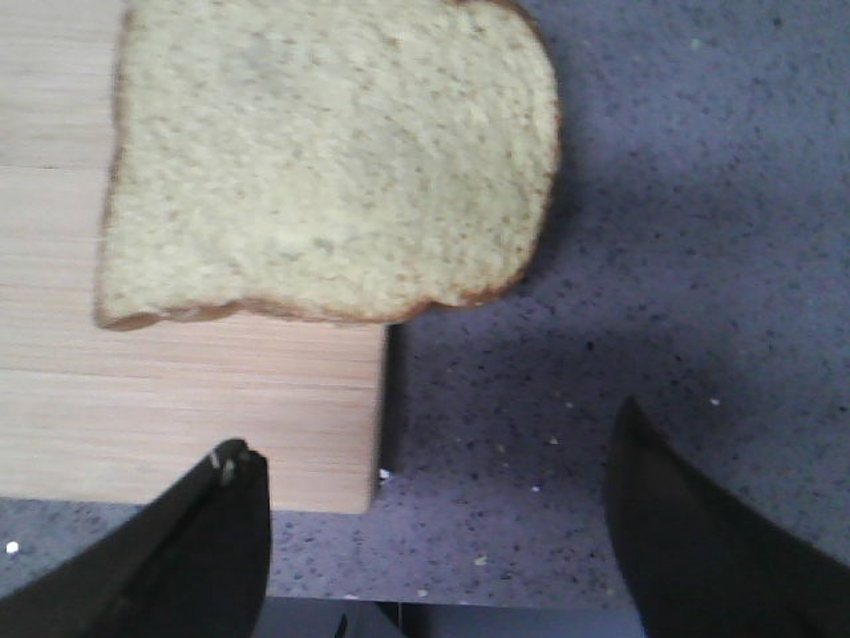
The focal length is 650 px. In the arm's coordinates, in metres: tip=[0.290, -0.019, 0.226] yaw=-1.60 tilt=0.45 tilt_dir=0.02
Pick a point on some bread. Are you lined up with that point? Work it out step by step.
Bread: pixel (332, 160)
Going straight down, the gripper lands at: (442, 421)
Gap right in the image ≈ -0.035 m
Gap up in the image ≈ 0.088 m
Image right, in the arm's axes = (cos(yaw), sin(yaw)) = (cos(-1.60), sin(-1.60)) = (-0.029, -1.000)
Image up, in the arm's axes = (-sin(yaw), cos(yaw)) = (1.000, -0.029)
Move = gap right × image right + gap up × image up = -0.035 × (-0.029, -1.000) + 0.088 × (1.000, -0.029) = (0.089, 0.032) m
Goal = tip + move = (0.290, -0.019) + (0.089, 0.032) = (0.379, 0.013) m
Distance to move = √(0.089² + 0.032²) = 0.095 m
Lined up (within 0.02 m)? 0.095 ≥ 0.02, so no
